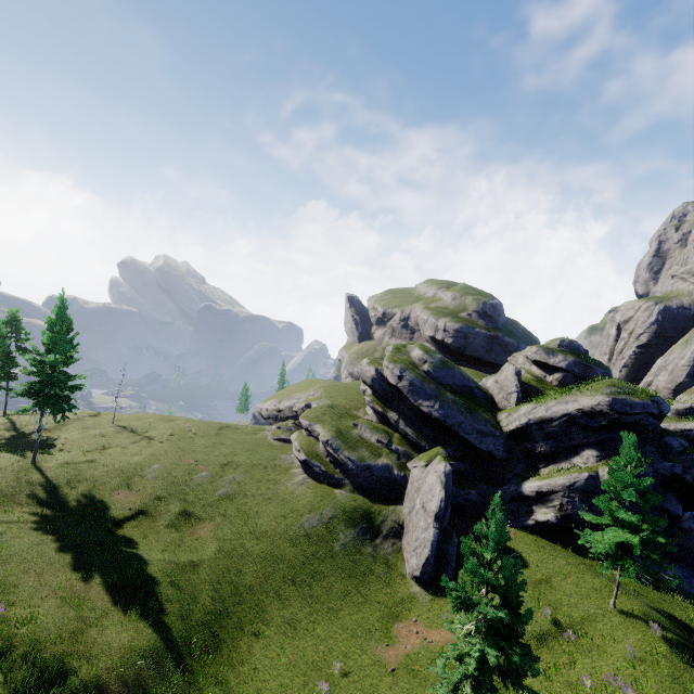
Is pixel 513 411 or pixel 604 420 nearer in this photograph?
pixel 604 420

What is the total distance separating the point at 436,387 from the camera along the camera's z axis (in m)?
35.9

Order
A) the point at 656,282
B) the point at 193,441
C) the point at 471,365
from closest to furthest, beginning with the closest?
the point at 193,441 → the point at 471,365 → the point at 656,282

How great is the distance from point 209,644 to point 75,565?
9650 mm

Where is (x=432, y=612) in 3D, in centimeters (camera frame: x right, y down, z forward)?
(575, 1791, 2344)

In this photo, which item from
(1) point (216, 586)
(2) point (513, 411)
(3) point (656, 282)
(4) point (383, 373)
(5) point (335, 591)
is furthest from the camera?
(3) point (656, 282)

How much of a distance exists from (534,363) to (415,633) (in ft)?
96.1

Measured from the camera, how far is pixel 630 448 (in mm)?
21500

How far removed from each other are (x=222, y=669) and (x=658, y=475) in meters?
31.6

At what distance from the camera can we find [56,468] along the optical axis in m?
30.6

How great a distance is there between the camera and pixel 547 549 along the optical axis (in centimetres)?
2678

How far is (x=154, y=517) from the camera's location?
94.0 ft

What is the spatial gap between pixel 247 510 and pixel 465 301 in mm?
50118

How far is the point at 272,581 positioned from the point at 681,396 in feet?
188

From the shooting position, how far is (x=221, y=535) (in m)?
28.1

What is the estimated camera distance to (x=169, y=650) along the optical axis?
59.2ft

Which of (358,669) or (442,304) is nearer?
(358,669)

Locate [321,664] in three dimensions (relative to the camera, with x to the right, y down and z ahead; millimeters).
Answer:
(-1446, 17996, 19688)

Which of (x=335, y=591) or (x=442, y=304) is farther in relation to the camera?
(x=442, y=304)

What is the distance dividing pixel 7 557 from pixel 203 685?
13707 mm

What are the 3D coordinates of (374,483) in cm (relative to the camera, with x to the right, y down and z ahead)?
(279, 1374, 3503)

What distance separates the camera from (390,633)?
22078 mm

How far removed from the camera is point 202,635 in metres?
20.0
